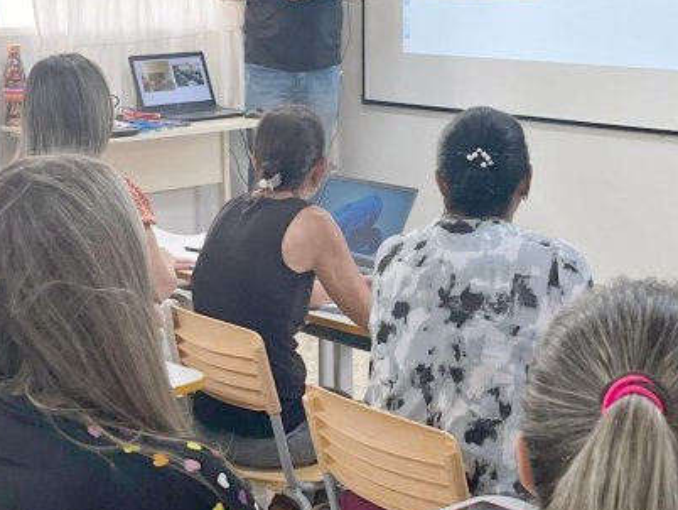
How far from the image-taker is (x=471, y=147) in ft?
8.24

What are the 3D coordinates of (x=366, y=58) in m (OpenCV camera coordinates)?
(0.13, -0.95, 6.53)

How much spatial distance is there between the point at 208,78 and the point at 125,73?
42 cm

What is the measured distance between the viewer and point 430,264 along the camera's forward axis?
95.6 inches

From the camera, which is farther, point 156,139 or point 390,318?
point 156,139

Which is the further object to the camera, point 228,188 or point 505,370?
point 228,188

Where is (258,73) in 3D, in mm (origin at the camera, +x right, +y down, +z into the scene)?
(-353, -798, 5957)

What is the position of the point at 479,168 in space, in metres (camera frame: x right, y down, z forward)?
(0.26, -0.16, 2.48)

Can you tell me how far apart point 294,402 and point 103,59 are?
3187 millimetres

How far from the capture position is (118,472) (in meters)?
1.38

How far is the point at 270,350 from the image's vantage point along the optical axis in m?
3.08

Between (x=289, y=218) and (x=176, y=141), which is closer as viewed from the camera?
(x=289, y=218)

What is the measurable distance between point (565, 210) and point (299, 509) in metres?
2.99

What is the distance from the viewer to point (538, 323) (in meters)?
2.37

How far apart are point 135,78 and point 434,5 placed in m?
1.40

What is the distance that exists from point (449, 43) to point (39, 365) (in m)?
4.87

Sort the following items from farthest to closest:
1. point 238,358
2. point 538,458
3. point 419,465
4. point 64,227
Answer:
point 238,358
point 419,465
point 64,227
point 538,458

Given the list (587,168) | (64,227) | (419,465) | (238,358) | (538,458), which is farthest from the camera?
(587,168)

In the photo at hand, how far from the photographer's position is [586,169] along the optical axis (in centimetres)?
568

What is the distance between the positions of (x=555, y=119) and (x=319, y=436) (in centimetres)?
345

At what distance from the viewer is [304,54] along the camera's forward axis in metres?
5.87

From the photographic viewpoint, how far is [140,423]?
4.86ft

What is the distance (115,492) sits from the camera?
4.48 feet
